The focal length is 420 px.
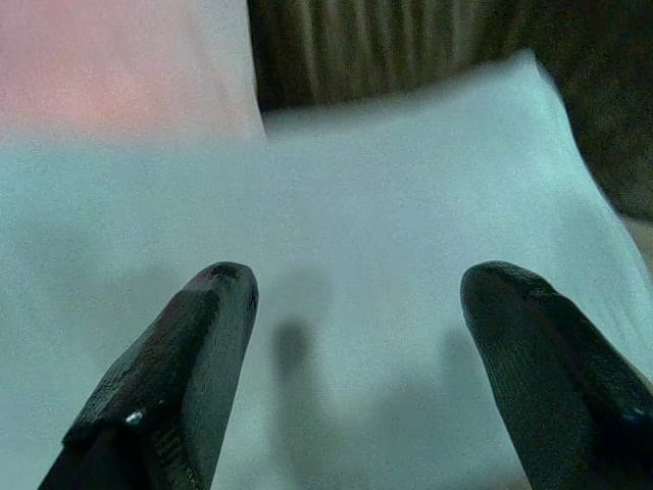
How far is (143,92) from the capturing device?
263 millimetres

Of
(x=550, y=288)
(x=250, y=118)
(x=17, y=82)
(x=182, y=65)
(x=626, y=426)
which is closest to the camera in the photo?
(x=626, y=426)

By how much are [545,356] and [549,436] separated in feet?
0.044

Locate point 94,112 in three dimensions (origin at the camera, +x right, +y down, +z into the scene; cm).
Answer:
(-13.9, -7.9, 24.7)

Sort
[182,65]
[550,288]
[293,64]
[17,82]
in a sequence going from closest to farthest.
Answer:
[550,288]
[17,82]
[182,65]
[293,64]

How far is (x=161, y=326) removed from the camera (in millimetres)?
73

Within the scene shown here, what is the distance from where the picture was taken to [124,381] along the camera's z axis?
2.45 inches

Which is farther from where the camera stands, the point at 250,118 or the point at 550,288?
the point at 250,118

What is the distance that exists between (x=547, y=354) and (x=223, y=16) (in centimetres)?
31.3

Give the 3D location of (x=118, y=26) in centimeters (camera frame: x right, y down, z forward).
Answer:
(-12.2, -12.7, 24.1)

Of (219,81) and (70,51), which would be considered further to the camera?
(219,81)

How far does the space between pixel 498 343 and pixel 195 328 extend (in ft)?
0.201

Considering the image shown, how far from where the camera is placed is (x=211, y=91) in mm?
306

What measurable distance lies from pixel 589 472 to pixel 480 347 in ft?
0.128

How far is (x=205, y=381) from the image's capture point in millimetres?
68

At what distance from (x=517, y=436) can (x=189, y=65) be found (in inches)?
11.42

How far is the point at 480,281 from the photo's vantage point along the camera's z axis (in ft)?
0.318

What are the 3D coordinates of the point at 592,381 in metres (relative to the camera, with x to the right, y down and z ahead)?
(0.039, 0.020, 0.061)

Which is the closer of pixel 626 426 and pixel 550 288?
pixel 626 426

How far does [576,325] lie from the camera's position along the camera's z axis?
0.228ft

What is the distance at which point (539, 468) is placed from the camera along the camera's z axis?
0.074 meters

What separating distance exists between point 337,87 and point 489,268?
455 millimetres

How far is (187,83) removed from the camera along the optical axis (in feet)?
0.936
